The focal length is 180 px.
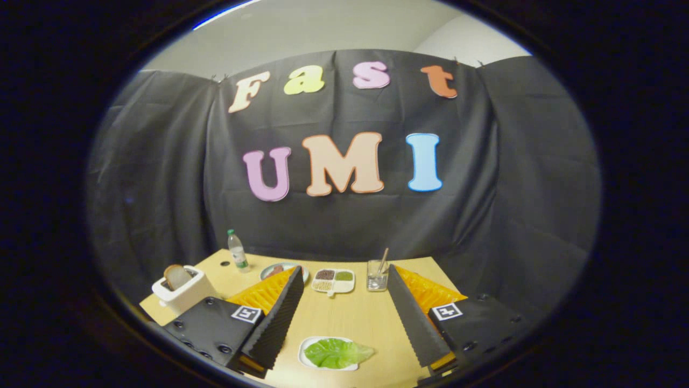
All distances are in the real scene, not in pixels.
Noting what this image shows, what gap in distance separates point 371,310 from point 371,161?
0.676 meters

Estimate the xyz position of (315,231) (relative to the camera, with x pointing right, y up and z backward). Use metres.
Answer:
(-0.167, -0.174, -0.846)

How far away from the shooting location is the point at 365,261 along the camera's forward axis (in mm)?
857

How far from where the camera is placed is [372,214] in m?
0.809

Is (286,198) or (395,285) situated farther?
(286,198)

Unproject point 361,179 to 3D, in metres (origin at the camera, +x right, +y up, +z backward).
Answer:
(0.055, 0.113, -0.782)

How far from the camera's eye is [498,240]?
641 millimetres

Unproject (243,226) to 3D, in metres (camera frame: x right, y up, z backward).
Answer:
(-0.604, -0.163, -0.870)

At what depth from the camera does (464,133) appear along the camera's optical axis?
2.281ft

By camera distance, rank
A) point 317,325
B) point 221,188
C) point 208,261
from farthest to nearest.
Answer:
point 221,188
point 208,261
point 317,325

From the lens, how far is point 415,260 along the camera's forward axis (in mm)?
780

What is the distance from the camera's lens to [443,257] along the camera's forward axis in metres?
0.796

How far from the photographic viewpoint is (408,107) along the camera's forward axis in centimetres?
71.0

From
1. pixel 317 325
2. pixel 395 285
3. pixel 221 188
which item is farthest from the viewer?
pixel 221 188

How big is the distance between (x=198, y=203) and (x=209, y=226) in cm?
18.1

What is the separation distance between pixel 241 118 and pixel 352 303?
45.72 inches

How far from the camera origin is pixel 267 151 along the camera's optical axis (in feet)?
2.588

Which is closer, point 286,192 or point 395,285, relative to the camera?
point 395,285

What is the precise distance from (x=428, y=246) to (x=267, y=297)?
0.848m

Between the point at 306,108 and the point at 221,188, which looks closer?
the point at 306,108

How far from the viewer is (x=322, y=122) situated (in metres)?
0.747

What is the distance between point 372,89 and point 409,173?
524 millimetres

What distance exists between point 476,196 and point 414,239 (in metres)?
0.403
